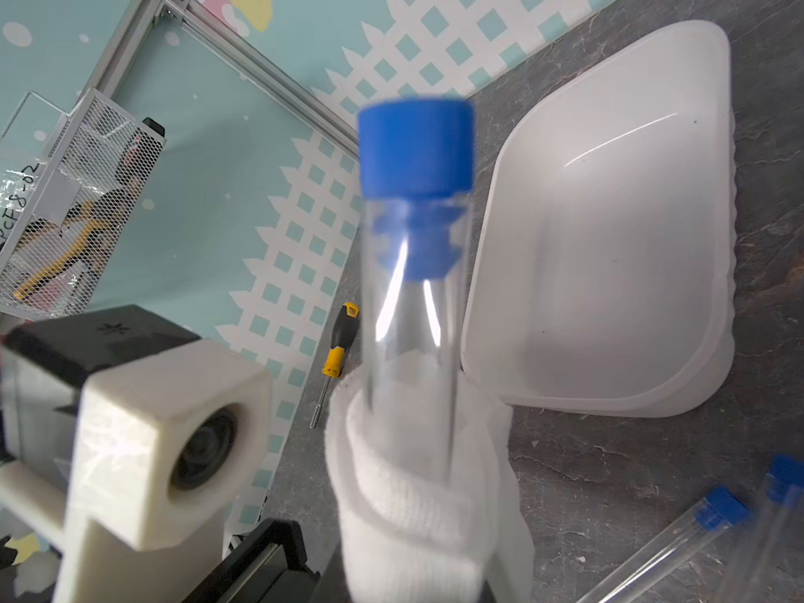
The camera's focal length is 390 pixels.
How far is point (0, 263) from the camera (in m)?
0.39
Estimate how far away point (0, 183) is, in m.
0.46
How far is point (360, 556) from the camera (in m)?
0.07
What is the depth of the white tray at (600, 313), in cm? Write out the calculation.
Actual span ~ 17.5 cm
Opposite edges: (484, 216), (734, 219)
Apparent span = sqrt((734 - 484)**2 + (219 - 216)**2) = 250 px
Depth = focal length * actual span / apparent span = 390 * 17.5 / 250 = 27.3 cm
